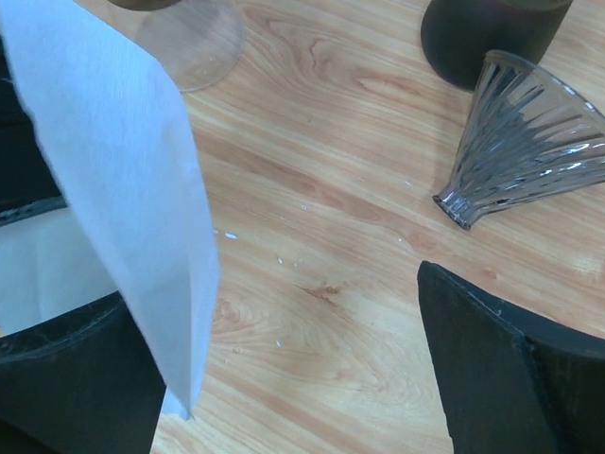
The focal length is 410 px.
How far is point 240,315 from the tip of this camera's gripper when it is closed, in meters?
0.13

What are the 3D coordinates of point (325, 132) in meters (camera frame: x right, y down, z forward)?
(0.017, -0.068, 0.293)

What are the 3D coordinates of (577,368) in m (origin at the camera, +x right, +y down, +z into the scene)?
(0.042, 0.022, 0.062)

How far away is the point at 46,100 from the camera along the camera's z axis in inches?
3.68

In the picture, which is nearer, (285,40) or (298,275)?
(298,275)

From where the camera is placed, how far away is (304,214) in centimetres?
28.1

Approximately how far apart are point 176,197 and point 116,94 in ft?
0.11

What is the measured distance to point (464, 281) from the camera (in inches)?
4.73

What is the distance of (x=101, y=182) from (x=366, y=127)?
21.9 centimetres

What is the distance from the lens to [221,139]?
29.4 cm

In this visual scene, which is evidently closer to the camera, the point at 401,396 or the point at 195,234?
the point at 195,234

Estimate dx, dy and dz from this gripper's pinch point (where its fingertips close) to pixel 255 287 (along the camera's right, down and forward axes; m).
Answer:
(-0.026, 0.023, 0.122)

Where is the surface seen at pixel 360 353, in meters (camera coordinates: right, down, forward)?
(0.038, 0.081, 0.262)

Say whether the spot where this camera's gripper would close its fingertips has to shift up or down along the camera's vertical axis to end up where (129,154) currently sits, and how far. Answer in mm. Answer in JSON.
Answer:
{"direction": "up", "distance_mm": 37}

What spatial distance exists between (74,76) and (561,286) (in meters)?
0.29

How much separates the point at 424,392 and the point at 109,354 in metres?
0.22

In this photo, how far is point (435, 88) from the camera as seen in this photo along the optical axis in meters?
0.30

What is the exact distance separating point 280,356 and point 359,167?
0.14 metres

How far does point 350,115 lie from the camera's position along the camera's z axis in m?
0.29

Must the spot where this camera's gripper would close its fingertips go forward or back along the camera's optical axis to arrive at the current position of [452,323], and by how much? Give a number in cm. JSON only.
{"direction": "back", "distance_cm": 3.6}

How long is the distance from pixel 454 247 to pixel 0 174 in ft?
0.83

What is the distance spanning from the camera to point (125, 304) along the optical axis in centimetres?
10.2

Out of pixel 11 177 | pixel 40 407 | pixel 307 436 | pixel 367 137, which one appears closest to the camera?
pixel 40 407

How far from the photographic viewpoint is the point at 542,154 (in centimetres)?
21.5

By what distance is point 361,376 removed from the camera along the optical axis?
25.9 centimetres

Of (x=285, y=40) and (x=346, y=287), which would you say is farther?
(x=285, y=40)

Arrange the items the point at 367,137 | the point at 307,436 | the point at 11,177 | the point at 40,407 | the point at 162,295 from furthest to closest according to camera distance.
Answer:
the point at 367,137, the point at 307,436, the point at 162,295, the point at 11,177, the point at 40,407
